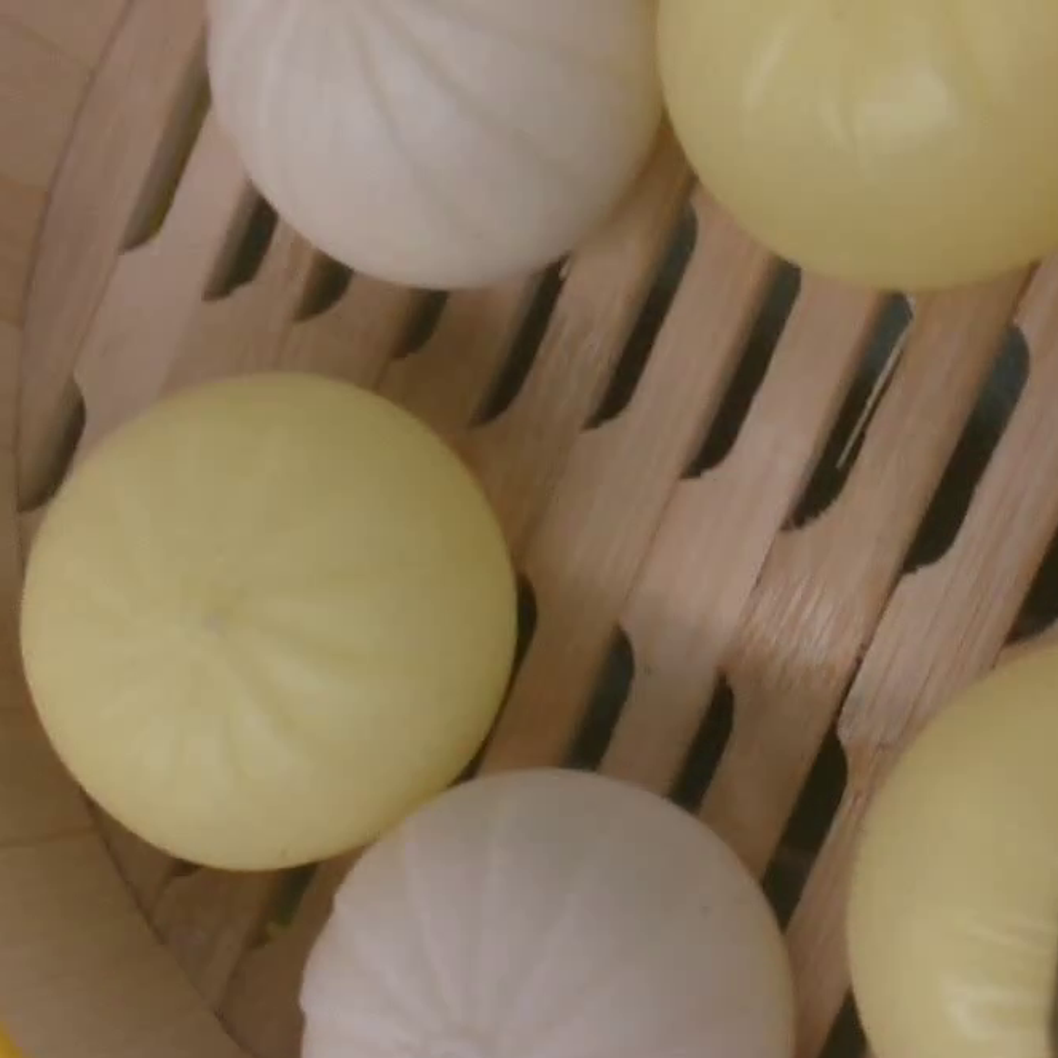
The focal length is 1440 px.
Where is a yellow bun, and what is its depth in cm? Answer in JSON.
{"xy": [268, 580], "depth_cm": 15.1}
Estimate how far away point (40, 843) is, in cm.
18.1
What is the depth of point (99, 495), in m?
0.157
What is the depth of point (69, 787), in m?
0.191
